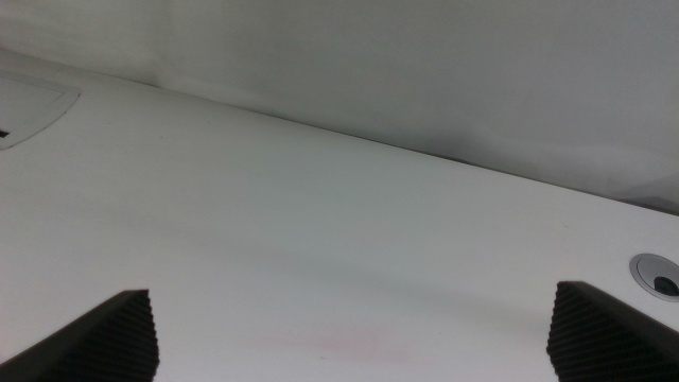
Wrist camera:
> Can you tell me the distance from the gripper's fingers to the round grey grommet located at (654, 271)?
The round grey grommet located at (654, 271) is 17.4 inches away.
